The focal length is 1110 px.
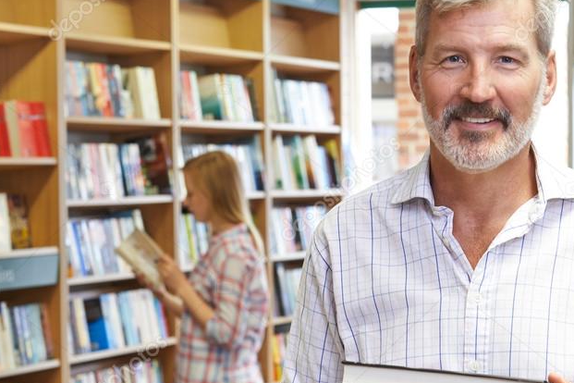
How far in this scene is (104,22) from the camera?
17.6 ft

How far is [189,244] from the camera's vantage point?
5.54 meters

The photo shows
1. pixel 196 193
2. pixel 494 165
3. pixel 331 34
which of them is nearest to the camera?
pixel 494 165

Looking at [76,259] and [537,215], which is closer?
[537,215]

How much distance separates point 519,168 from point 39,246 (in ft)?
11.5

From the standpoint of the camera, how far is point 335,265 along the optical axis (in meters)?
1.52

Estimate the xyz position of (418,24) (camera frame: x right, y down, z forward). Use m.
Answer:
(0.18, -0.22, 1.50)

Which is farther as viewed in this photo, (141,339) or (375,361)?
(141,339)

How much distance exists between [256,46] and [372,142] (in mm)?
2319

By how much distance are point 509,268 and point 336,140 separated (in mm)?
5404

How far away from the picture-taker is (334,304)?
152 centimetres

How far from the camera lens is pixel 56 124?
468 centimetres

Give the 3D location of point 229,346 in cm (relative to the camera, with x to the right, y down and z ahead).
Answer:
(-21, 57, 409)

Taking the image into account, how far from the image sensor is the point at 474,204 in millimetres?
1493

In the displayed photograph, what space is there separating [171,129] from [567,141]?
281cm

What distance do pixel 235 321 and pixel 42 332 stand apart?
105 cm

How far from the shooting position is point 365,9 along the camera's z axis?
7.57 metres

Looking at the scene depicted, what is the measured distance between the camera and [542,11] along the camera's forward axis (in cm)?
145

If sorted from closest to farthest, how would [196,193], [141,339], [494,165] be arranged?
[494,165] → [196,193] → [141,339]

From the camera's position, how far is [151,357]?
535 cm

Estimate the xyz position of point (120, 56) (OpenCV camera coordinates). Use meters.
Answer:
(-0.82, -0.66, 5.48)

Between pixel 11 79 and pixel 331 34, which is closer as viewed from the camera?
pixel 11 79

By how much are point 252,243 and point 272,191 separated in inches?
78.3
